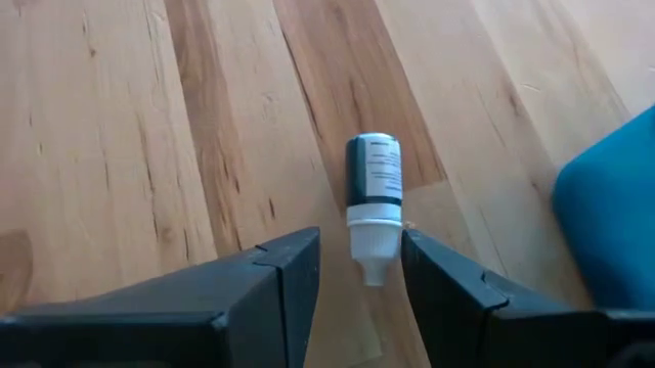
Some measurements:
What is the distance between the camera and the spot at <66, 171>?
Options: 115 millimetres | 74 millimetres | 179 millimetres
115 millimetres
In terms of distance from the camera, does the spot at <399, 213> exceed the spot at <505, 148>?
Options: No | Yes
No
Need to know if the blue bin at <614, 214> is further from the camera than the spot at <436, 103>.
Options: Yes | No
No
